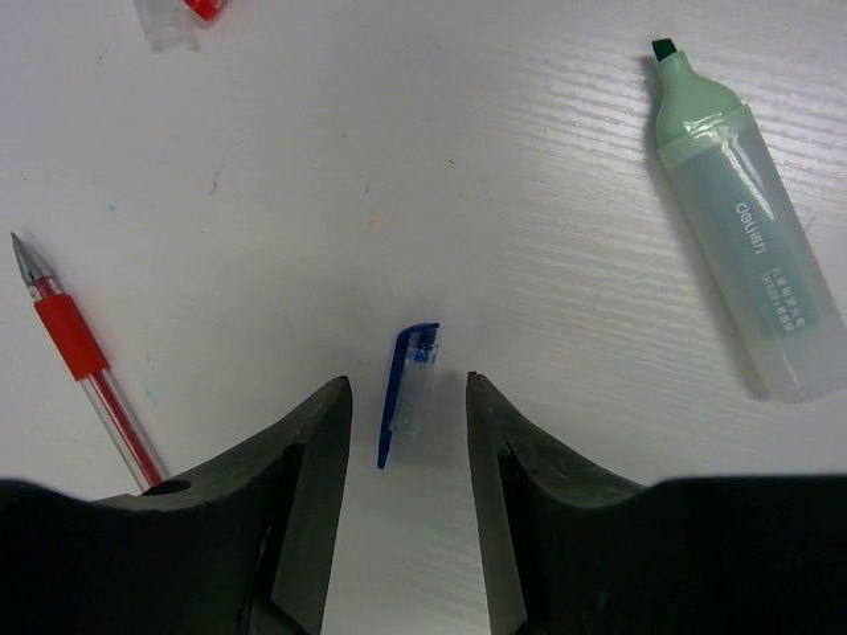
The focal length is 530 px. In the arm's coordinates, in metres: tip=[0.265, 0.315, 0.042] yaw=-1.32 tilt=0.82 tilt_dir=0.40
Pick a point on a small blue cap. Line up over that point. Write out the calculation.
Small blue cap: pixel (409, 393)
Where the gripper would land: (417, 379)
Offset right in the image: about -0.002 m
Offset up in the image: about -0.006 m
Image right, in the arm's axes = (cos(yaw), sin(yaw)) = (cos(-1.32), sin(-1.32)) = (0.248, -0.969)
Image up, in the arm's axes = (-sin(yaw), cos(yaw)) = (0.969, 0.248)
Move = offset right * image right + offset up * image up = -0.002 * (0.248, -0.969) + (-0.006) * (0.969, 0.248) = (-0.006, 0.000) m
Target = tip + move = (0.265, 0.315) + (-0.006, 0.000) = (0.259, 0.315) m
Distance to move = sqrt((-0.006)^2 + 0.000^2) = 0.006 m
Already lined up (within 0.02 m)? 0.006 < 0.02, so yes
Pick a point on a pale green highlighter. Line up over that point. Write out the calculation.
Pale green highlighter: pixel (749, 285)
Where the gripper would land: (417, 379)
Offset right in the image: about 0.093 m
Offset up in the image: about 0.028 m
Image right, in the arm's axes = (cos(yaw), sin(yaw)) = (cos(-1.32), sin(-1.32)) = (0.248, -0.969)
Image up, in the arm's axes = (-sin(yaw), cos(yaw)) = (0.969, 0.248)
Move = offset right * image right + offset up * image up = 0.093 * (0.248, -0.969) + 0.028 * (0.969, 0.248) = (0.050, -0.083) m
Target = tip + move = (0.265, 0.315) + (0.050, -0.083) = (0.315, 0.232) m
Distance to move = sqrt(0.050^2 + (-0.083)^2) = 0.097 m
Already lined up (within 0.02 m)? 0.097 >= 0.02, so no
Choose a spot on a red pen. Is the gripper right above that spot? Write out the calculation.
Red pen: pixel (86, 357)
Where the gripper would land: (417, 379)
Offset right in the image: about -0.112 m
Offset up in the image: about 0.007 m
Image right, in the arm's axes = (cos(yaw), sin(yaw)) = (cos(-1.32), sin(-1.32)) = (0.248, -0.969)
Image up, in the arm's axes = (-sin(yaw), cos(yaw)) = (0.969, 0.248)
Move = offset right * image right + offset up * image up = -0.112 * (0.248, -0.969) + 0.007 * (0.969, 0.248) = (-0.021, 0.110) m
Target = tip + move = (0.265, 0.315) + (-0.021, 0.110) = (0.244, 0.425) m
Distance to move = sqrt((-0.021)^2 + 0.110^2) = 0.112 m
Lined up (within 0.02 m)? 0.112 >= 0.02, so no
